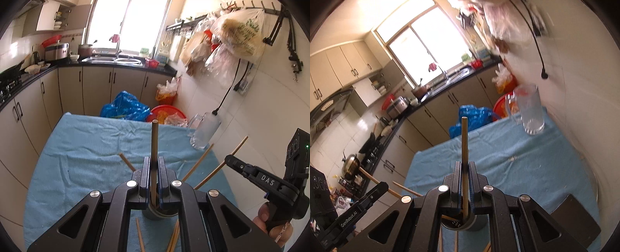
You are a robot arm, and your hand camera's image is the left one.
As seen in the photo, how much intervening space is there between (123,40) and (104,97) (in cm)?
96.9

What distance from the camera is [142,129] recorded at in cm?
50.9

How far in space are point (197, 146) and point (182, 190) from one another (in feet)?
1.533

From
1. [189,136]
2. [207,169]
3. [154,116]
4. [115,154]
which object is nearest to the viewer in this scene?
[115,154]

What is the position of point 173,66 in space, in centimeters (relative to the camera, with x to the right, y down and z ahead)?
(24.5, -79.8, 135.2)

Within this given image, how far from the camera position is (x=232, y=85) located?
52.3 cm

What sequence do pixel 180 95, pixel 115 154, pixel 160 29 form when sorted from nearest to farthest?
pixel 115 154, pixel 180 95, pixel 160 29

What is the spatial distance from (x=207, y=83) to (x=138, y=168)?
29.23 inches

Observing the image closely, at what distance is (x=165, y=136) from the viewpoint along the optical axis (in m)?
0.513

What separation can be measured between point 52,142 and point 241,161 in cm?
54.0

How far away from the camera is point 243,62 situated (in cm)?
42.7

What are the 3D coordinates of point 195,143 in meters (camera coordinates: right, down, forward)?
(0.180, 0.061, 0.503)

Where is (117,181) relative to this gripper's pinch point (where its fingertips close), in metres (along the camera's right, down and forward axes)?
(-0.104, 0.115, 0.175)

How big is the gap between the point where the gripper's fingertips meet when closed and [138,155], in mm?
279

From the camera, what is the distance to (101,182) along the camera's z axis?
287mm

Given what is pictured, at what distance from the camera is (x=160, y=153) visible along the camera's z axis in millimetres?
431

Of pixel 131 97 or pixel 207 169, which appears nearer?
pixel 207 169

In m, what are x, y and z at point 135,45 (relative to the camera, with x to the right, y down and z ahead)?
(-0.281, -1.273, 1.477)

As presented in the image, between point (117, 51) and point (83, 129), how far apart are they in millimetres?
1437

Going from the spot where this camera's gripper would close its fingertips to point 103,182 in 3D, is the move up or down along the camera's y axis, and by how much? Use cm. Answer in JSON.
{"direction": "down", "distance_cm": 11.3}

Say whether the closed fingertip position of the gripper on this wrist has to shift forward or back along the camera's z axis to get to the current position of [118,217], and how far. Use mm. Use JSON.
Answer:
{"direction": "back", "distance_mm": 84}

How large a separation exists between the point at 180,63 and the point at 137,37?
86.8cm

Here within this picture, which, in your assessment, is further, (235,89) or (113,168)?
(235,89)

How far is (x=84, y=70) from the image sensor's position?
104.6cm

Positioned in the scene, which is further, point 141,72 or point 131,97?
point 141,72

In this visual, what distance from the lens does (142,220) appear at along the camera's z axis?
236 millimetres

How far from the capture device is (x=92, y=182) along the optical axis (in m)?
0.278
